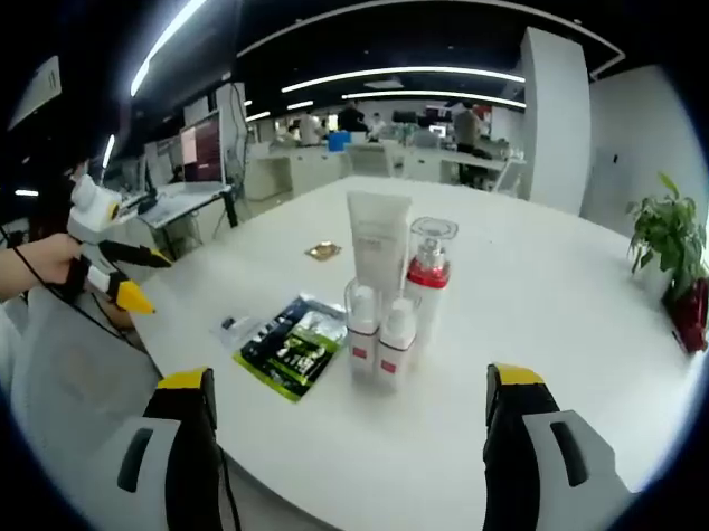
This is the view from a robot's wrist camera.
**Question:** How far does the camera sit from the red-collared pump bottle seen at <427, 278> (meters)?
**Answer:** Looks like 0.194 m.

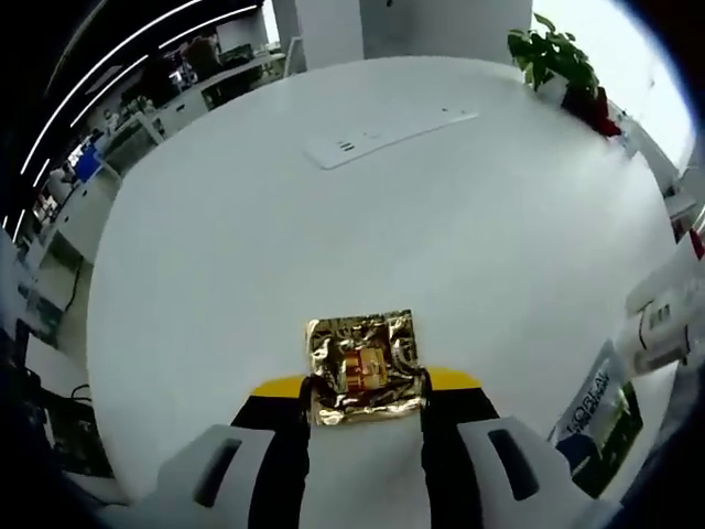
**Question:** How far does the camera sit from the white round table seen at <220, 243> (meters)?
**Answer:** Looks like 0.200 m.

